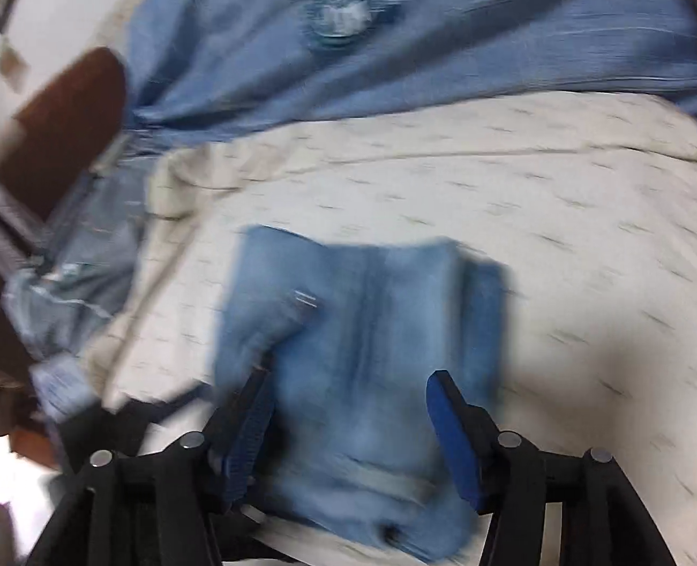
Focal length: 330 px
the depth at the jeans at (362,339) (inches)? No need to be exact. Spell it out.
Eight inches.

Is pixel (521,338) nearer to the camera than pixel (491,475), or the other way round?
Pixel (491,475).

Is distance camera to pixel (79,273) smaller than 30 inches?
Yes.

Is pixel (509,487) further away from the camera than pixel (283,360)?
No.

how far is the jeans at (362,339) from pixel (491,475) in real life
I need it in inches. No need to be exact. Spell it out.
Five inches.

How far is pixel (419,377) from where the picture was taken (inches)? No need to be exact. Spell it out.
Seven inches.

